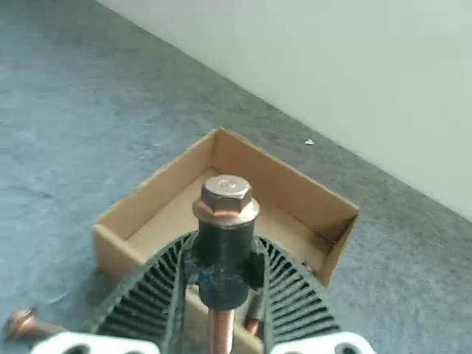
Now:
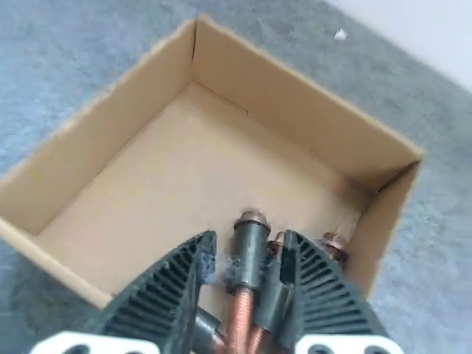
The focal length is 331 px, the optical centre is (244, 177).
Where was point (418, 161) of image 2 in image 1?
[357, 214]
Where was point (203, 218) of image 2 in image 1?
hidden
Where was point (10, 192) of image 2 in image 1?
[112, 217]
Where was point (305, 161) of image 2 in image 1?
[287, 220]
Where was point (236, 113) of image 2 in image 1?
hidden
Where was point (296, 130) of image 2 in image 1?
[280, 199]
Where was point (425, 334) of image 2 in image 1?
[375, 340]
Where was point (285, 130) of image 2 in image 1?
[272, 198]
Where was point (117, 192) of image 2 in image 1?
[161, 232]
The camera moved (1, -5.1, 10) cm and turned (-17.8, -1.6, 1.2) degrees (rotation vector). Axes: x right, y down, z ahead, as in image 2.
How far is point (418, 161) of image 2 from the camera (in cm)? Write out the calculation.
Same point in image 1: (357, 214)
Lens distortion: small
Corrected for the turn = (357, 214) rotated by (17.8, 1.6, -1.2) degrees = (369, 107)
Shift in y = 107 - 161 = -54 px
Pixels from centre = 107 - 177 = -70 px
Depth = (focal length * move down - pixels from centre * move ahead) / shift = (331 * (-5.1) - (-70) * 10) / (-54) = (-1688.1 - (-700)) / (-54) = -988.1 / (-54) = 18.3 cm
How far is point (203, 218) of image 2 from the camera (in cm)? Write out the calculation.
Same point in image 1: hidden, so can't triangulate
Estimated depth: about 20.0 cm
